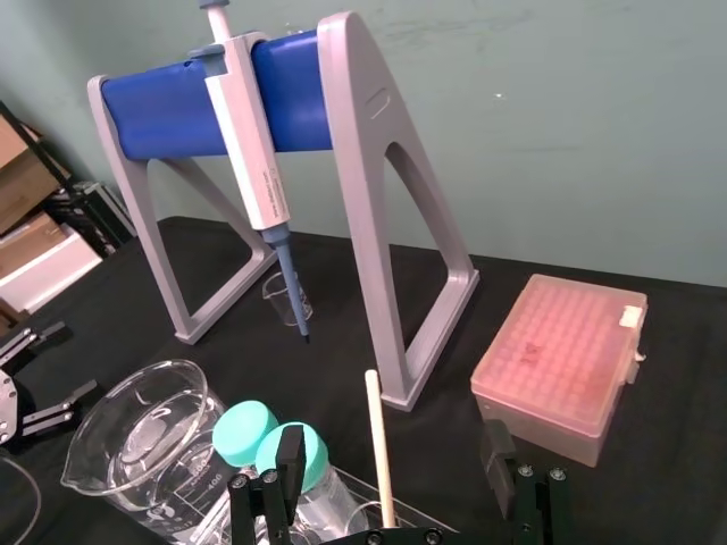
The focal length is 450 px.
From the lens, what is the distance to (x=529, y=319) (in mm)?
329

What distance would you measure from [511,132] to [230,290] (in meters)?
0.466

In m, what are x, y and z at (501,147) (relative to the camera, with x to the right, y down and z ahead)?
(0.208, -0.207, 0.695)

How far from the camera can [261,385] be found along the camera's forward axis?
1.442 feet

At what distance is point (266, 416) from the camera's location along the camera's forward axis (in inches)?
9.75

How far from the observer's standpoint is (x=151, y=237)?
0.454 meters

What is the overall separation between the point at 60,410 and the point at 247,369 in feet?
0.535

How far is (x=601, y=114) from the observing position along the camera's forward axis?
58.6cm

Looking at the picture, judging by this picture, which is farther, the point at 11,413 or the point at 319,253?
the point at 319,253

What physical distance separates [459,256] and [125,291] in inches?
20.48

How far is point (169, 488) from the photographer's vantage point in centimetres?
26.5

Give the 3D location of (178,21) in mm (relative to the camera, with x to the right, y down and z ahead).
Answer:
(-372, -510, 872)

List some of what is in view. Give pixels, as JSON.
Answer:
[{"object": "thermometer", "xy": [381, 453]}]

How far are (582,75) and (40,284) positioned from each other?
67.43 inches

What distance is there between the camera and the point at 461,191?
31.30 inches

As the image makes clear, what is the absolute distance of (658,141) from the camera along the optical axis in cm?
57.4

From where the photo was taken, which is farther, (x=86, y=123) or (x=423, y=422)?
(x=86, y=123)

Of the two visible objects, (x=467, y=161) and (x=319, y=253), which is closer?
(x=319, y=253)
